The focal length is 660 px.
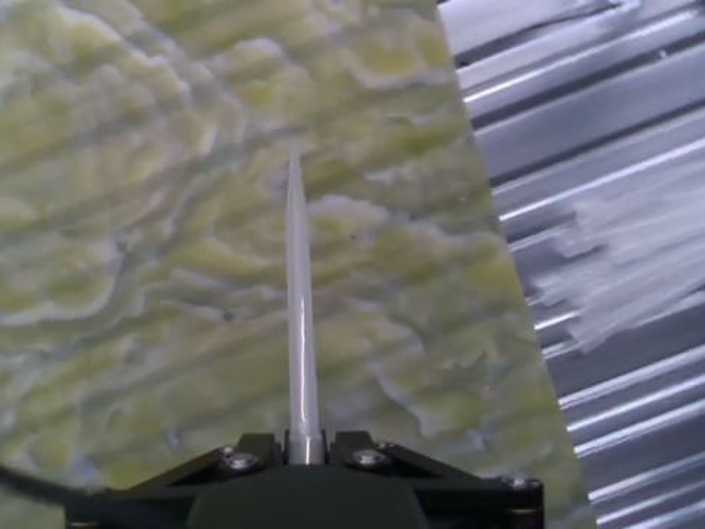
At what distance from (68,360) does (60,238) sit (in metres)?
0.081

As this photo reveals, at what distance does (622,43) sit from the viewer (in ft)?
1.342

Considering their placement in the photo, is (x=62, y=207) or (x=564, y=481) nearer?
(x=62, y=207)

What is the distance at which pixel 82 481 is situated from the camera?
1.467ft

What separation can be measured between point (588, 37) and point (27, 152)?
1.131 feet

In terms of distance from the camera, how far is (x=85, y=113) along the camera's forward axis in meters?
0.391

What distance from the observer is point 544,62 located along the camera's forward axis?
408mm

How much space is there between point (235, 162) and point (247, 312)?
0.097 m

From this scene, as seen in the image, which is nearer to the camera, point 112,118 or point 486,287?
point 112,118

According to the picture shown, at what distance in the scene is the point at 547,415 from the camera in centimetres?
46.4

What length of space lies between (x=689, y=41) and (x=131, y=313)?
1.258ft

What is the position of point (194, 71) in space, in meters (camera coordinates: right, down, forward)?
(-0.094, -0.115, 0.390)

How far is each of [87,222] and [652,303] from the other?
0.369 meters

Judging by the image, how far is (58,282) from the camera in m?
0.413

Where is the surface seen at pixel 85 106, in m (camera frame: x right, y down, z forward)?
(-0.160, -0.094, 0.390)

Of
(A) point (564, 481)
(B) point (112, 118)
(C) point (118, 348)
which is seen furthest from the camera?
(A) point (564, 481)

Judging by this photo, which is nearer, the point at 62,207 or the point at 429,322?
the point at 62,207

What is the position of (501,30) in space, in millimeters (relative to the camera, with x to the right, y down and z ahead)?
(88, -140, 401)

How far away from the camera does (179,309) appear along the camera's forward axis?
424 mm

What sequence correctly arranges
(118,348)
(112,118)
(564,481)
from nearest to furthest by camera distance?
(112,118) → (118,348) → (564,481)

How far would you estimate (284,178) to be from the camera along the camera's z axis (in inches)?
16.12

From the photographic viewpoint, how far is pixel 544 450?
0.470m

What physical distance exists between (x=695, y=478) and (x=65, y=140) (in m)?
0.484
